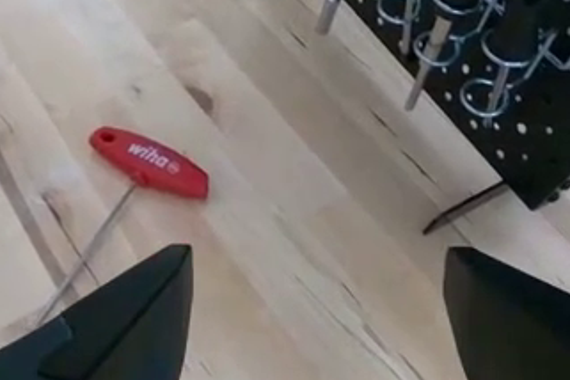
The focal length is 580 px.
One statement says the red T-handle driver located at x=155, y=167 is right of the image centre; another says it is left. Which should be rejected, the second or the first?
The first.
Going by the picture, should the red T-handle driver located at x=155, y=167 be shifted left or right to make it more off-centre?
Left.
